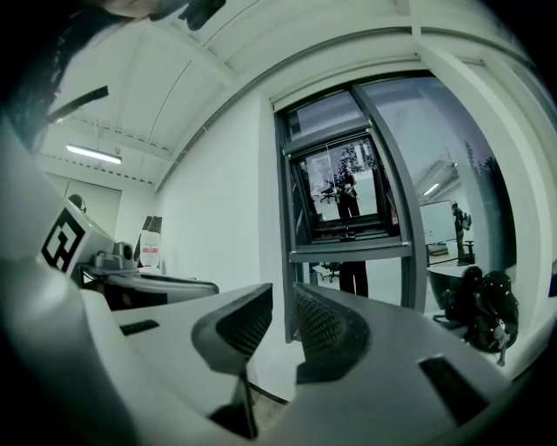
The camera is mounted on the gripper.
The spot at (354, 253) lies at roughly 68.4 centimeters from the camera.
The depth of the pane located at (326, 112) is 102.4 centimeters.
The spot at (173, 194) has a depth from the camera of 180.3 centimeters.
